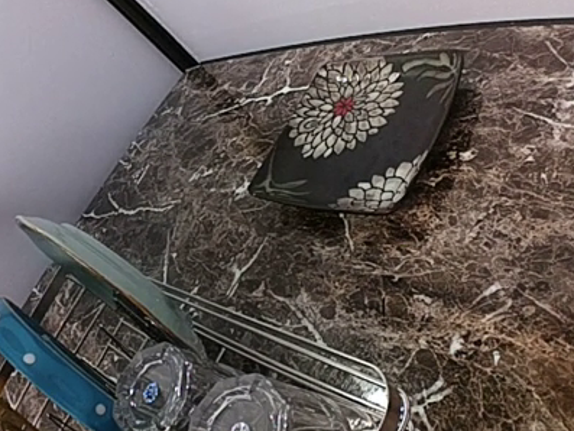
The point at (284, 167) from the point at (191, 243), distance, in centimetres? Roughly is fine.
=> roughly 14 cm
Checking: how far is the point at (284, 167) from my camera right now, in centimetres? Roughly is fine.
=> roughly 52 cm
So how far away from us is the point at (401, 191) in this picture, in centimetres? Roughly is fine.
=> roughly 39 cm
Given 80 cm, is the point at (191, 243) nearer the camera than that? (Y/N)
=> Y
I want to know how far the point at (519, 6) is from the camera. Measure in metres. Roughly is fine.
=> roughly 0.46 m
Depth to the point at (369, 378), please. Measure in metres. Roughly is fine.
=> roughly 0.33 m
